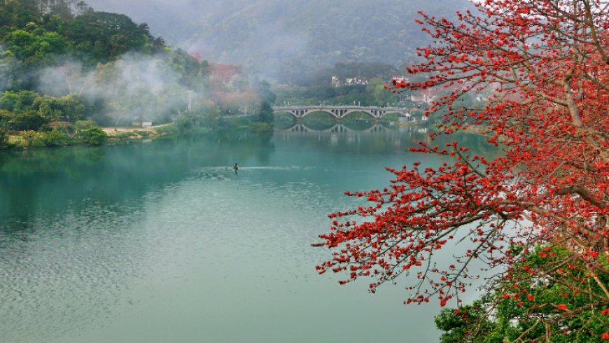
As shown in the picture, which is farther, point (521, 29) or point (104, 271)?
point (104, 271)

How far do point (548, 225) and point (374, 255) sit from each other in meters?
5.96

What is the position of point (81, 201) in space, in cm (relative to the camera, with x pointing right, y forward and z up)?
(-1416, 3766, -193)

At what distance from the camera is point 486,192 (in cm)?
855

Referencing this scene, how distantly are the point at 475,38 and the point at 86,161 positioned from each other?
51276 millimetres

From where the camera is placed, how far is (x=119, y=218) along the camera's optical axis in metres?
33.1

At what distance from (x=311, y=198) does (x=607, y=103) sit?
2783cm

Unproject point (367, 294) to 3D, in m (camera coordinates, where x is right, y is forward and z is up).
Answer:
(2.33, 21.78, -4.51)

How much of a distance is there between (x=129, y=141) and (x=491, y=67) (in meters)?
66.5

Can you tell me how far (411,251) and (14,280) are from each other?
1977 centimetres

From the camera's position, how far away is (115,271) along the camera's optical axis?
24297 millimetres

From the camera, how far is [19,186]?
4228 centimetres

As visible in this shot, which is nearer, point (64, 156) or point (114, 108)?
point (64, 156)

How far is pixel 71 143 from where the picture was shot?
65.4 metres

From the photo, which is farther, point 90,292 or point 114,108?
point 114,108

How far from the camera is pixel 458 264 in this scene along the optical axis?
82.6 feet

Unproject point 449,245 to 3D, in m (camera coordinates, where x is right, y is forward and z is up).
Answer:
(6.91, 28.20, -3.51)

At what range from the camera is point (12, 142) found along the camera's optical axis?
59312mm

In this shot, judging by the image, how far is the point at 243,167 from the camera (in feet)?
174

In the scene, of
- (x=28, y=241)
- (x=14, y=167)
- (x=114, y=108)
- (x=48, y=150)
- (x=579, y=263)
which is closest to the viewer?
(x=579, y=263)

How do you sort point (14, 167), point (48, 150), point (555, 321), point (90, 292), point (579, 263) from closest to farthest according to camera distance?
point (555, 321)
point (579, 263)
point (90, 292)
point (14, 167)
point (48, 150)

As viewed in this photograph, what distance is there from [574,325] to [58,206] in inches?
1259

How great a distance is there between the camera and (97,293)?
864 inches
